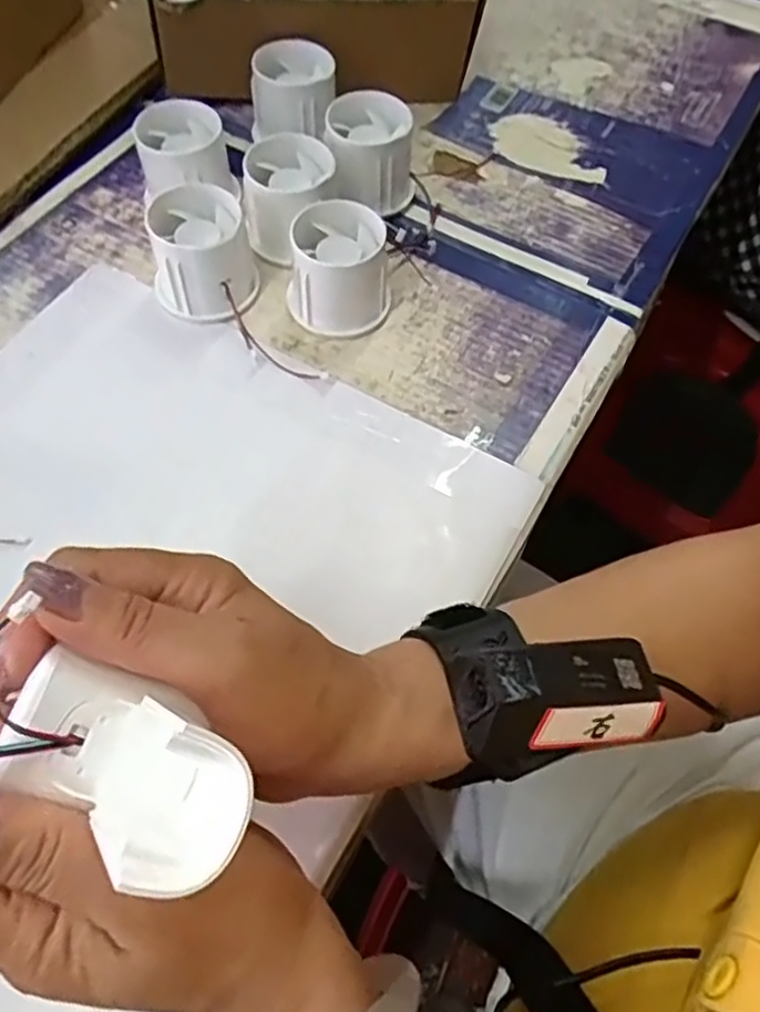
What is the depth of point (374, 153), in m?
0.419
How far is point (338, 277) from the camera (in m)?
0.381
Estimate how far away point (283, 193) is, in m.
0.402
